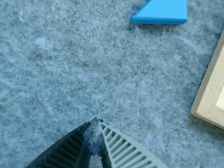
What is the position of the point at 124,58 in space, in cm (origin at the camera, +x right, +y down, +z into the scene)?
(0.8, -1.6, 13.6)

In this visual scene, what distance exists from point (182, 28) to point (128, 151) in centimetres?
8.6

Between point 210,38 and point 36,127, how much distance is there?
119mm

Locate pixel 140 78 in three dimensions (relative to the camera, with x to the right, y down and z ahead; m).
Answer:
(0.017, -0.003, 0.135)

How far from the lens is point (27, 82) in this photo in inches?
5.07

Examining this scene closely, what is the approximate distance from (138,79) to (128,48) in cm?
2.0

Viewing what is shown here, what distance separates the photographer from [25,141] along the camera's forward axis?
0.410ft

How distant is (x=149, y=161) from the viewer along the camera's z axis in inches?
3.55

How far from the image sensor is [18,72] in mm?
129

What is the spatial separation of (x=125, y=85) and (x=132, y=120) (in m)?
0.022

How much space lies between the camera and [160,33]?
139 millimetres

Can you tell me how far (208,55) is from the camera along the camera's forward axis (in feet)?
0.460

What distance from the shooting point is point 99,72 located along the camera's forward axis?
133 mm

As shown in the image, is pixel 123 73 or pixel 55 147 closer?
pixel 55 147

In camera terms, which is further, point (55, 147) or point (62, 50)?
point (62, 50)

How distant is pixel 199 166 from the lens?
0.431ft
